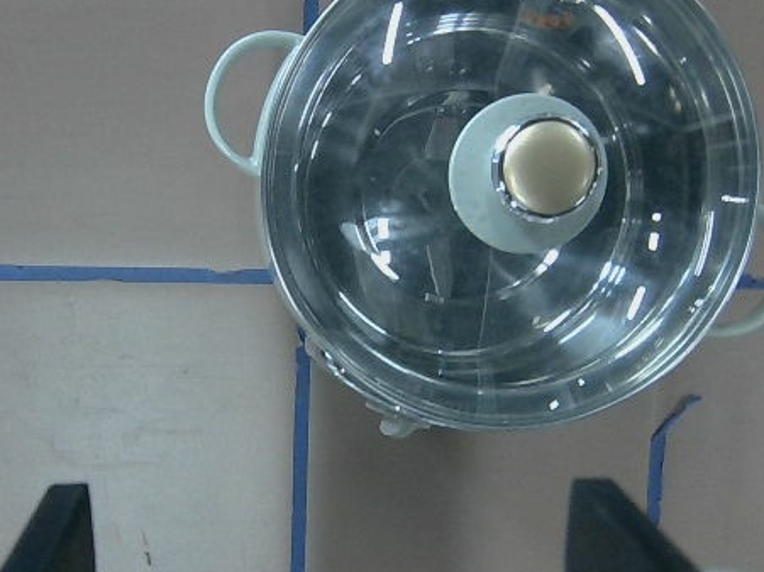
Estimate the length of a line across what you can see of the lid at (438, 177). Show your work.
Real size ≈ 23.6 cm
Edge pixels: (263, 177), (758, 177)
Apparent size = 758 − 263 = 495 px
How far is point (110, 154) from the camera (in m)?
0.515
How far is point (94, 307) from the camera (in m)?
0.524
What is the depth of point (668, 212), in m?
0.401
